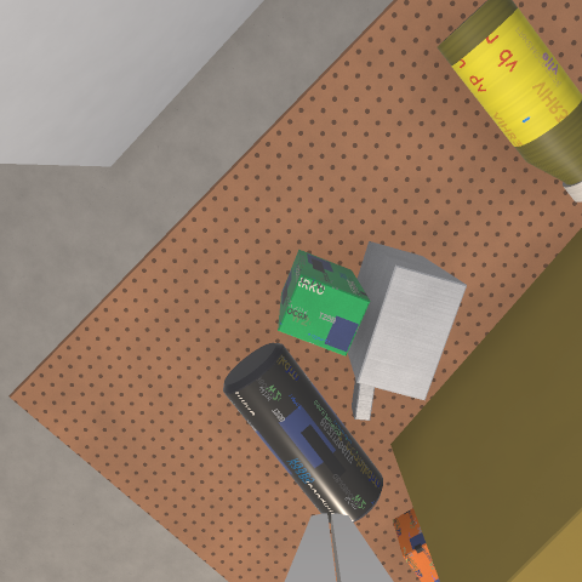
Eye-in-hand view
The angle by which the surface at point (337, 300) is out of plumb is 90°.
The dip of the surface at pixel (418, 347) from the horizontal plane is 0°.
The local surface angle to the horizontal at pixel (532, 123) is 38°.
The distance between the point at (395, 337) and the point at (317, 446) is 11.2 cm.
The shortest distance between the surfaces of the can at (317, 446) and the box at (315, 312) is 3.0 cm.
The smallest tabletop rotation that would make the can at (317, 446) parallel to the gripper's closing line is 55°.
